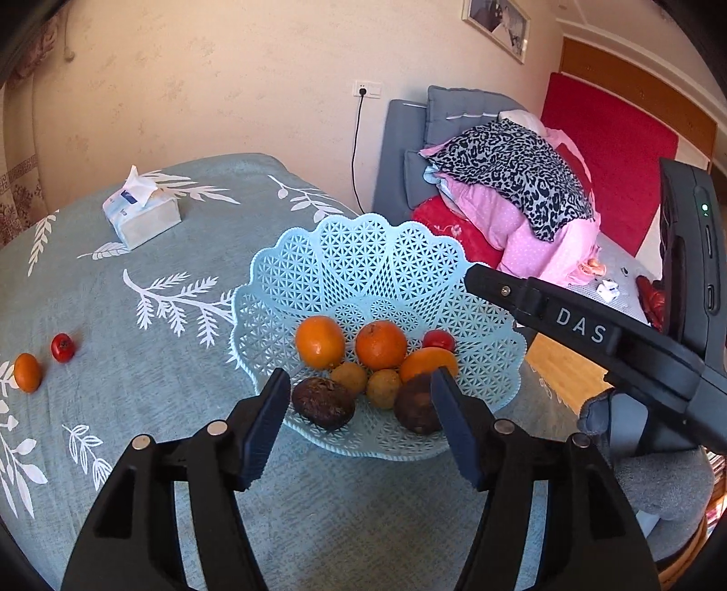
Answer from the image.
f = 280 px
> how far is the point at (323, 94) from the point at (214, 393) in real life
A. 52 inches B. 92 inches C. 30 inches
A
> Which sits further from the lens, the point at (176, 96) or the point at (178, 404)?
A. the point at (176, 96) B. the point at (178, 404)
A
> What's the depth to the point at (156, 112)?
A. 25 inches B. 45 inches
A
